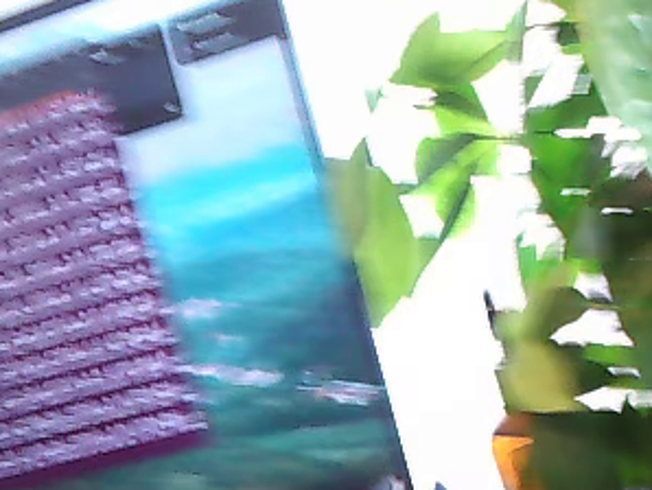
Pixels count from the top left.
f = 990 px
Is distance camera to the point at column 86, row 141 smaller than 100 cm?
yes
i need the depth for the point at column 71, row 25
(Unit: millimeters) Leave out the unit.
513
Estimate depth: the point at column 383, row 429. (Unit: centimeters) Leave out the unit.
48.6
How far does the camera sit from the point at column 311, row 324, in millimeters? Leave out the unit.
490
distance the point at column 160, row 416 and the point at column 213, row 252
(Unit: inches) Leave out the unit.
3.6
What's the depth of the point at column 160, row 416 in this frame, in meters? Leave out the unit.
0.515
